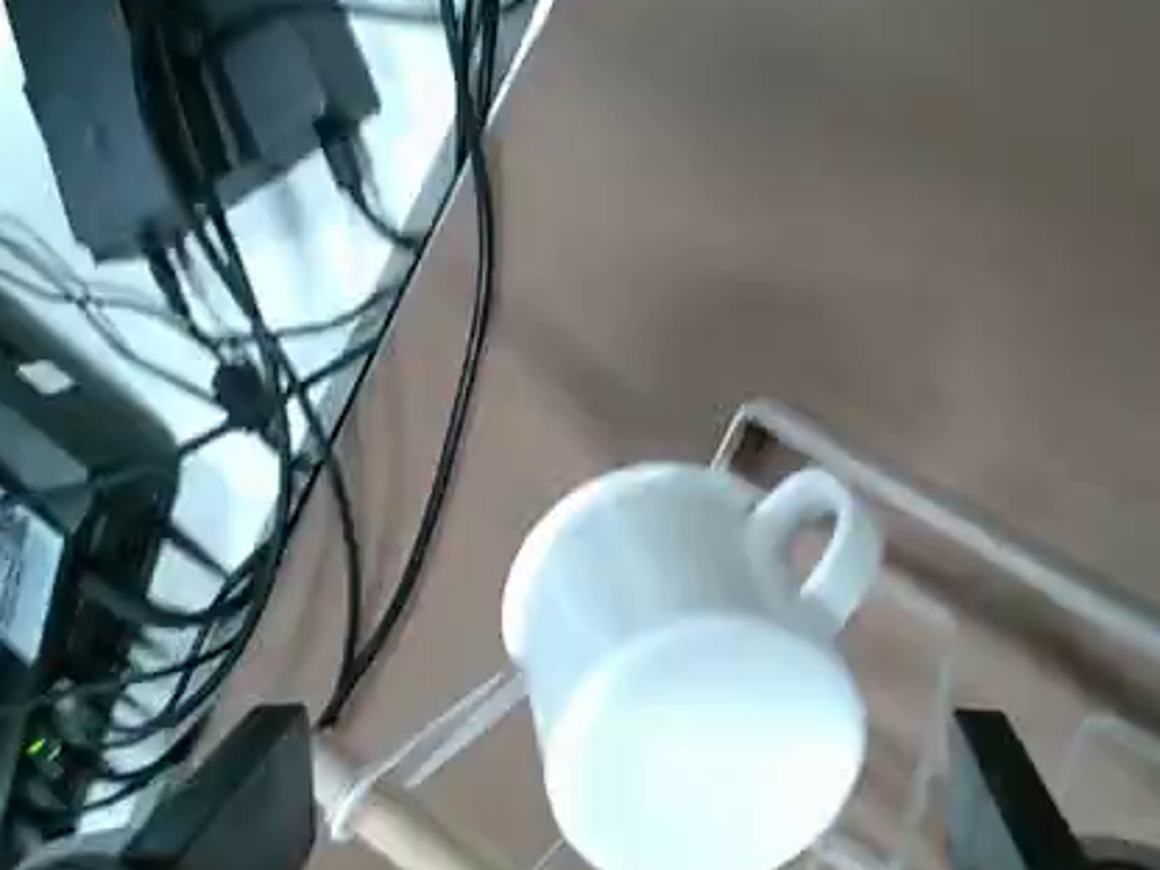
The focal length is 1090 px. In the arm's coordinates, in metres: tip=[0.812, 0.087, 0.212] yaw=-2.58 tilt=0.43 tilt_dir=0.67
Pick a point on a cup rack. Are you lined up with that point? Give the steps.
Cup rack: at (1052, 642)
Going straight down, the gripper lands at: (866, 512)
Error right in the picture: about 0.032 m
Error up in the picture: about -0.069 m
Picture right, in the arm's axes = (cos(yaw), sin(yaw)) = (cos(-2.58), sin(-2.58)) = (-0.846, -0.533)
Picture up, in the arm's axes = (-sin(yaw), cos(yaw)) = (0.533, -0.846)
Move = error right * picture right + error up * picture up = 0.032 * (-0.846, -0.533) + (-0.069) * (0.533, -0.846) = (-0.064, 0.041) m
Target = tip + move = (0.812, 0.087) + (-0.064, 0.041) = (0.748, 0.128) m
Distance to move = sqrt((-0.064)^2 + 0.041^2) = 0.076 m
Lined up (within 0.02 m)? 0.076 >= 0.02, so no
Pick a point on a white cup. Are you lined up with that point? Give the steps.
White cup: at (684, 673)
Going straight down, the gripper lands at: (866, 512)
Error right in the picture: about -0.016 m
Error up in the picture: about -0.017 m
Picture right, in the arm's axes = (cos(yaw), sin(yaw)) = (cos(-2.58), sin(-2.58)) = (-0.846, -0.533)
Picture up, in the arm's axes = (-sin(yaw), cos(yaw)) = (0.533, -0.846)
Move = error right * picture right + error up * picture up = -0.016 * (-0.846, -0.533) + (-0.017) * (0.533, -0.846) = (0.004, 0.023) m
Target = tip + move = (0.812, 0.087) + (0.004, 0.023) = (0.816, 0.110) m
Distance to move = sqrt(0.004^2 + 0.023^2) = 0.023 m
Lined up (within 0.02 m)? 0.023 >= 0.02, so no
